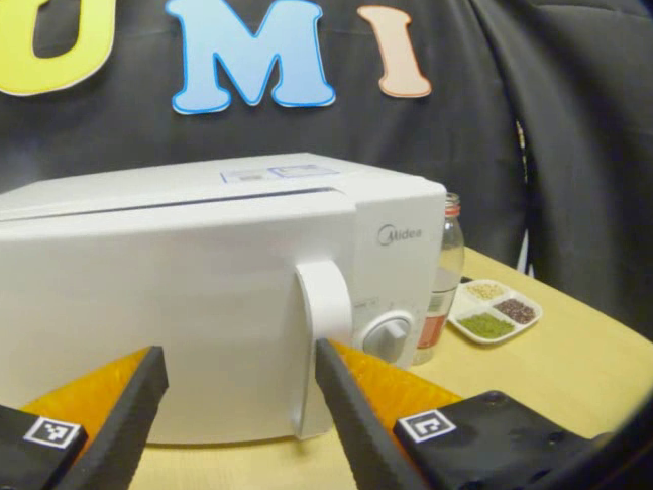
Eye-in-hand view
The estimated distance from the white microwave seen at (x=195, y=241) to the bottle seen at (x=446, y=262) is 10.8 inches.
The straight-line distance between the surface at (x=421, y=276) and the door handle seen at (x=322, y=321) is 4.1 inches.
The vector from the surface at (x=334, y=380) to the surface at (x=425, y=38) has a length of 39.5 inches.
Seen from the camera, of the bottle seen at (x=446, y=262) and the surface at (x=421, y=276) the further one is the bottle seen at (x=446, y=262).
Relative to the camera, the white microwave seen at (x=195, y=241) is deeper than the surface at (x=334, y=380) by 1.0 inches.
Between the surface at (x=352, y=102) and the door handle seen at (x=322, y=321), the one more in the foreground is the door handle seen at (x=322, y=321).
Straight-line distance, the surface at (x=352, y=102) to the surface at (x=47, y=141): 26.4 inches.
